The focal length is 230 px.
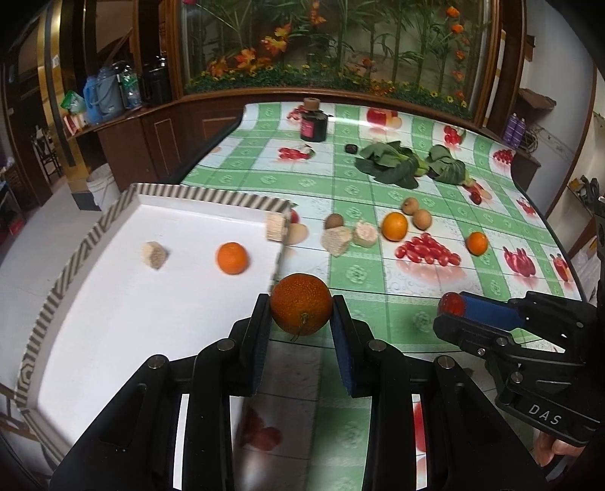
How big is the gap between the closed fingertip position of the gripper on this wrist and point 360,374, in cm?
6.5

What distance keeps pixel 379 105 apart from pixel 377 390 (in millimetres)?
1294

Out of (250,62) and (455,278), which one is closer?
(455,278)

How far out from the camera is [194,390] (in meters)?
0.055

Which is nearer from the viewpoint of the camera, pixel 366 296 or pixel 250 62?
pixel 366 296

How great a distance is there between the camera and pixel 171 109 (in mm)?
1011

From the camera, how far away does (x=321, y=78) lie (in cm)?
100.3

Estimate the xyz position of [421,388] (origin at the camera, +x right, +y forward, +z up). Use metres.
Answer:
(0.043, 0.063, -0.051)

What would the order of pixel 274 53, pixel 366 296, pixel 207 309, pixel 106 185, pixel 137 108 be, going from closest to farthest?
pixel 207 309, pixel 366 296, pixel 274 53, pixel 137 108, pixel 106 185

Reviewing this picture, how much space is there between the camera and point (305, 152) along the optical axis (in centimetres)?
41.4

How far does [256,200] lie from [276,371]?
175 millimetres

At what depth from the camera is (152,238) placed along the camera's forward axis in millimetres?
236

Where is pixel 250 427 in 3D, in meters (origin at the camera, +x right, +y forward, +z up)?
(-0.036, 0.129, -0.131)

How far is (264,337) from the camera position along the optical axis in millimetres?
93

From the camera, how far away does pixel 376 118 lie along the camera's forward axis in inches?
18.96

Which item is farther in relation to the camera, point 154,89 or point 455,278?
point 154,89

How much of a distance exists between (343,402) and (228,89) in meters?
1.361

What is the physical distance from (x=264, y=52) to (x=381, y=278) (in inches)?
48.91

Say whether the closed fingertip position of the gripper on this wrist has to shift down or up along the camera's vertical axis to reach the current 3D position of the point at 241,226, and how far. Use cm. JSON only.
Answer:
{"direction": "up", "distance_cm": 5.9}

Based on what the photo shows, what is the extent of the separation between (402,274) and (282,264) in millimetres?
128

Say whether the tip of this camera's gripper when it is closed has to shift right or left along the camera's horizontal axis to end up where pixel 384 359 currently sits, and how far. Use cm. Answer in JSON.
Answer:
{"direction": "right", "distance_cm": 3.0}

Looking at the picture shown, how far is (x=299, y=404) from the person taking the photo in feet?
0.472

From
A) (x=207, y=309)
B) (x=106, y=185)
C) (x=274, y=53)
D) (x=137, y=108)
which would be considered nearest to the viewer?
(x=207, y=309)

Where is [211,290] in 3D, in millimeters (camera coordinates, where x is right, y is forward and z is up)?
(-82, 203, -40)

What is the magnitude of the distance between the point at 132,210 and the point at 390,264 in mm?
334

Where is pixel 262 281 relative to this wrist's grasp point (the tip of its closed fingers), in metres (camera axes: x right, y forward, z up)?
(-0.035, 0.085, 0.002)

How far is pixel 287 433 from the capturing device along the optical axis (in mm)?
128
